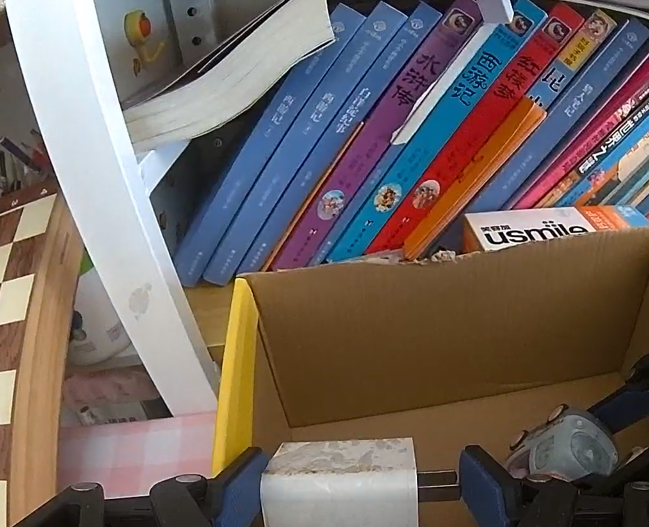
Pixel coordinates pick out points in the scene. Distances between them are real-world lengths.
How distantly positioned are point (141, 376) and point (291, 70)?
0.27 meters

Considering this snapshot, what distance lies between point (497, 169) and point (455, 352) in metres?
0.14

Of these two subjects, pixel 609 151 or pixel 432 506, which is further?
pixel 609 151

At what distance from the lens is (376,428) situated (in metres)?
0.28

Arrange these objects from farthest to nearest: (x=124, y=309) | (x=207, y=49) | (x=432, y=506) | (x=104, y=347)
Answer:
(x=207, y=49), (x=104, y=347), (x=124, y=309), (x=432, y=506)

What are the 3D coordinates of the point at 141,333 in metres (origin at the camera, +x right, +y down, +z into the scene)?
(-0.112, 0.040, 0.274)

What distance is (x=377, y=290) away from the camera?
0.765 ft

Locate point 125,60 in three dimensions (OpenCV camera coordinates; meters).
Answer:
(-0.150, -0.157, 0.316)

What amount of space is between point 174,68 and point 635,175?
0.41m

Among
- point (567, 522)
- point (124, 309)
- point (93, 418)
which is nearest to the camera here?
point (567, 522)

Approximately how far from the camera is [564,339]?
25.4cm

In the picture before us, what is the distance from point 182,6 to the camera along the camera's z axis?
415mm

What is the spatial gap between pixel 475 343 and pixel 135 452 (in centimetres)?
23.1

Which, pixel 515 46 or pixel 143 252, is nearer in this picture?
pixel 143 252

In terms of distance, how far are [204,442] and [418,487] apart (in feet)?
0.65

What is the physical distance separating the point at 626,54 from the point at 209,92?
0.28 m

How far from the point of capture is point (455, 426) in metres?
0.27

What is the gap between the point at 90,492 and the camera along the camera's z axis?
83 millimetres

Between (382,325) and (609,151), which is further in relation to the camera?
(609,151)

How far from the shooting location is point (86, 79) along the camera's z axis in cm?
19.4

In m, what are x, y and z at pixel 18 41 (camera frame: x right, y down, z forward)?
(-0.147, -0.113, 0.178)

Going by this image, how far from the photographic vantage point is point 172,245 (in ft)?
1.22

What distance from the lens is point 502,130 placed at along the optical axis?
0.982 feet
